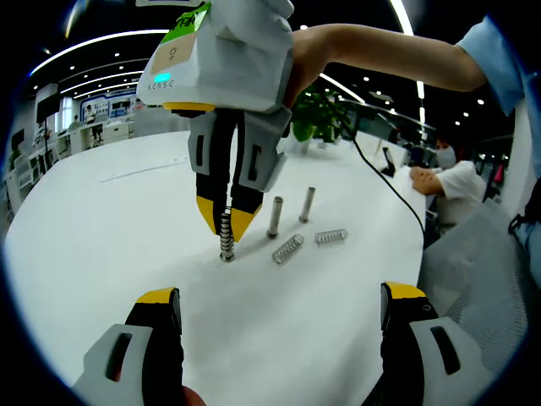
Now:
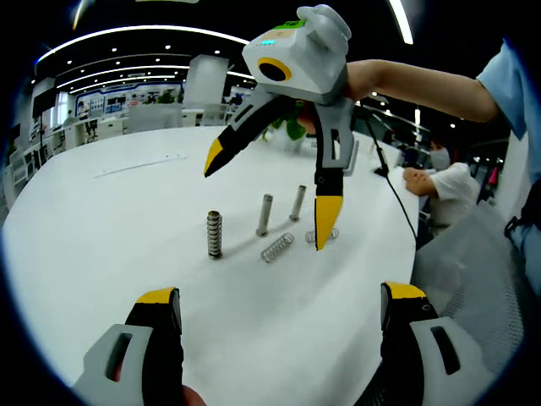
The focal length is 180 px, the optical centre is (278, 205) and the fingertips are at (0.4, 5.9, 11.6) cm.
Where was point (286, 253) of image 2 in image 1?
[296, 254]
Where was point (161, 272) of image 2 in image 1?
[171, 275]
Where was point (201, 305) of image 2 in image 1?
[210, 306]
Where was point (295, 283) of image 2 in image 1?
[305, 284]
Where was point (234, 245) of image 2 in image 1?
[246, 247]
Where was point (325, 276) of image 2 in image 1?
[334, 276]
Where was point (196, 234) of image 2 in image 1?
[207, 237]
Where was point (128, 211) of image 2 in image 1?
[136, 214]
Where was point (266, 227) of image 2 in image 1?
[277, 228]
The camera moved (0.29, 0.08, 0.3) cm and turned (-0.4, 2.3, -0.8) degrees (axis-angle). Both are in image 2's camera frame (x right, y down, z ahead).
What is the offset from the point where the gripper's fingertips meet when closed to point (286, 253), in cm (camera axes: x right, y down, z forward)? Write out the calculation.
Match in image 1: (296, 254)
Lens distortion: small
Without the rotation = (296, 254) rotated by (0.4, -2.3, 0.8) degrees = (288, 253)
Shift in x = 288 − 286 = 2 px, too small to triangulate
Depth by eye ≈ 22.5 cm
Right of the camera = (x − centre x) × depth / focal length = (286 − 278) × 22.5 / 180 = 1.0 cm
Down from the camera = (y − centre y) × depth / focal length = (253 − 205) × 22.5 / 180 = 6.0 cm
Offset = (right, down, depth) − fingertips = (1.0, 6.0, 22.5) − (0.4, 5.9, 11.6) = (0.6, 0.1, 10.9) cm
Would closing now pinch that exact spot? no
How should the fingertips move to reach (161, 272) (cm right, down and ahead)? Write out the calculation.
Match in image 1: (171, 275)
Lens distortion: too large to triangulate
Depth by eye ≈ 15.3 cm
Right of the camera ≈ -12.4 cm
Down from the camera ≈ 7.2 cm
Offset = (right, down, depth) − fingertips = (-12.4, 7.2, 15.3) − (0.4, 5.9, 11.6) = (-12.8, 1.3, 3.7) cm
Would closing now pinch that exact spot? no
